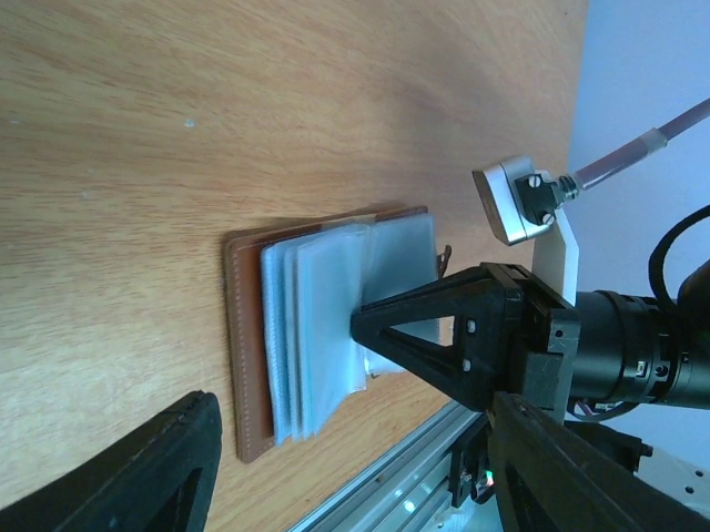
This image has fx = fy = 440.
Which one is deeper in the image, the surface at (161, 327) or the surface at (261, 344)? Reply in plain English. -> The farther one is the surface at (261, 344).
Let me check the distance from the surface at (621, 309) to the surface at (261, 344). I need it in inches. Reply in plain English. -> Close to 6.9 inches.
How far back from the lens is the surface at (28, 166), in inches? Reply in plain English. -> That's 4.6 inches.
